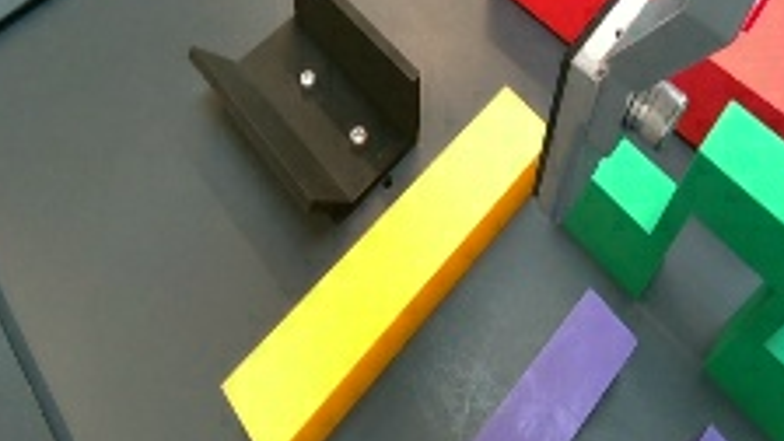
How far away does the yellow bar sit from the point where this was shot? -> It's about 270 mm away.
Between the black fixture and the green arch block, what's closest to the camera? -> That would be the green arch block.
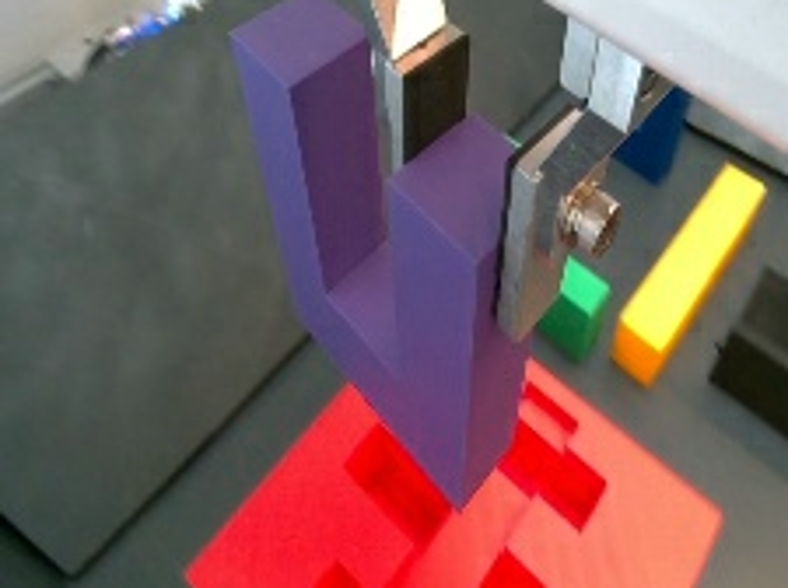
How far away does the yellow bar sit from the point where this was shot? -> It's about 451 mm away.
